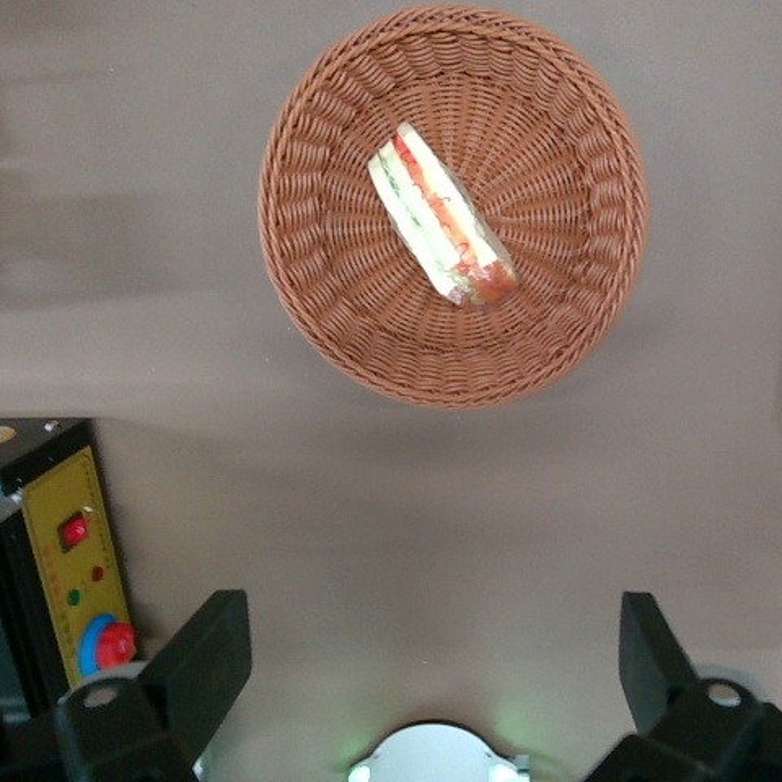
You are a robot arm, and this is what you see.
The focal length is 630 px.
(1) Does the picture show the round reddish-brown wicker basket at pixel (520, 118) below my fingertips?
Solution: No.
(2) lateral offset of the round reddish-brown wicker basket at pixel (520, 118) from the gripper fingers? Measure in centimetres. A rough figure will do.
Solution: For the round reddish-brown wicker basket at pixel (520, 118): 4 cm to the right.
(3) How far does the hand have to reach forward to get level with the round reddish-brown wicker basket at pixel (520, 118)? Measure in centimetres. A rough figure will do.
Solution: Approximately 37 cm.
